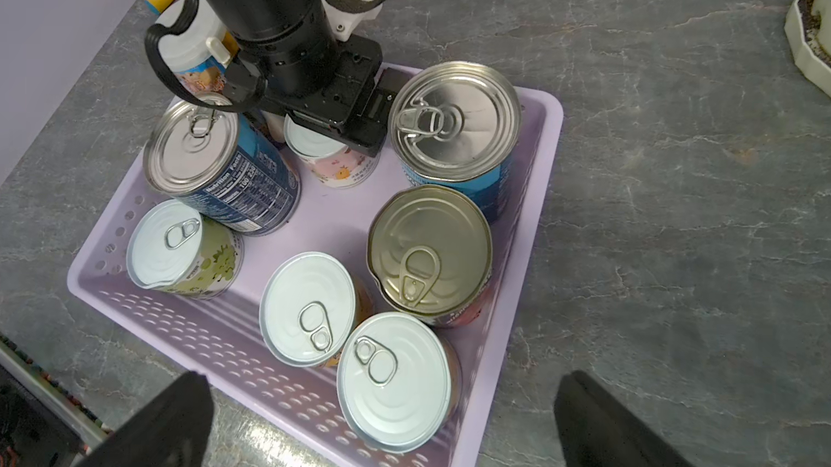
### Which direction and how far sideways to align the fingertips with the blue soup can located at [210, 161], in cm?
12.8 centimetres left

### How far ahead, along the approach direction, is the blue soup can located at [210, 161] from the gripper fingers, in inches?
Approx. 7.5 inches

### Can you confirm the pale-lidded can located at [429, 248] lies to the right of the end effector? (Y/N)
Y

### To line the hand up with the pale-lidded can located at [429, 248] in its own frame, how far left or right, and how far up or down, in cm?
2.8 centimetres right, 3.8 centimetres down

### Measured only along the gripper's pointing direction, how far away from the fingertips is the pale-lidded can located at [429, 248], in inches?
Approx. 4.5 inches

